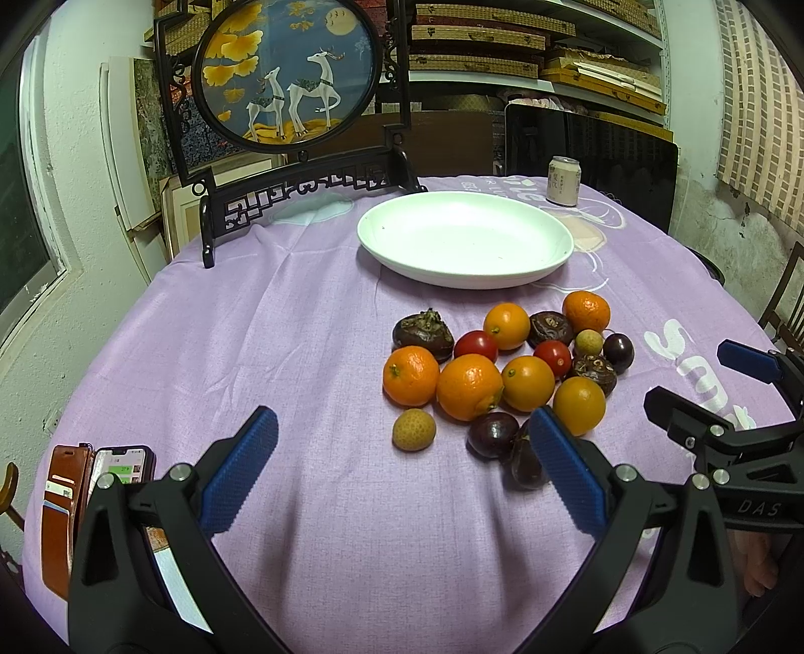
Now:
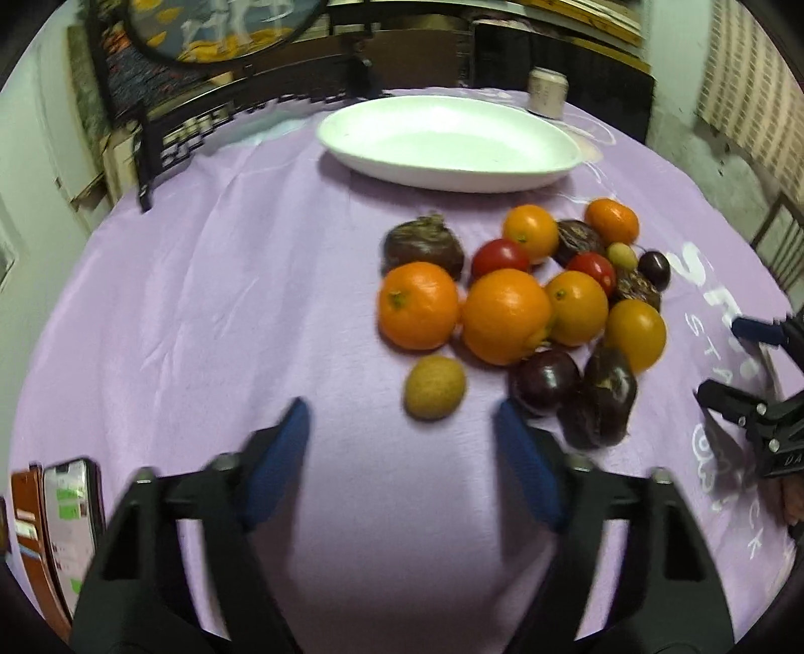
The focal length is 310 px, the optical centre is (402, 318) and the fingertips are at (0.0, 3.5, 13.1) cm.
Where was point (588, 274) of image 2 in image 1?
[541, 358]
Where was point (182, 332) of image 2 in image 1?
[241, 374]
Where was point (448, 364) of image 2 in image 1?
[422, 415]
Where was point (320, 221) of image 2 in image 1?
[353, 307]
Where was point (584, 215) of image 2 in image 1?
[562, 306]
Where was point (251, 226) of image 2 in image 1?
[300, 303]
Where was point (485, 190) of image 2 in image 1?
[482, 287]
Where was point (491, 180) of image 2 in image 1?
[484, 281]
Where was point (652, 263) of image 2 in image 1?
[613, 346]
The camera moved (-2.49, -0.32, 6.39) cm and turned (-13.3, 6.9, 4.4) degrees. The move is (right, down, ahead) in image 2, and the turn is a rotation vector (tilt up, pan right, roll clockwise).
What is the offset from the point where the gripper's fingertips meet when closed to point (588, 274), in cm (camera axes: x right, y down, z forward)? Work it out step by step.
Match in image 1: (541, 358)
Lens distortion: too large to triangulate
Depth ≈ 14.2 cm
Right of the camera ≈ 9.9 cm
Down from the camera ≈ -2.4 cm
From the fingertips = (right, down, depth) - fingertips = (9.9, -2.4, 14.2) - (0.0, 3.5, 13.1) = (9.9, -5.9, 1.1) cm
Would closing now pinch that exact spot? no
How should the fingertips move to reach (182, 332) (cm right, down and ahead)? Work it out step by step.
Match in image 1: (241, 374)
Lens distortion: too large to triangulate
Depth ≈ 15.1 cm
Right of the camera ≈ -13.1 cm
Down from the camera ≈ 0.8 cm
From the fingertips = (right, down, depth) - fingertips = (-13.1, 0.8, 15.1) - (0.0, 3.5, 13.1) = (-13.1, -2.7, 2.0) cm
Would closing now pinch that exact spot? no
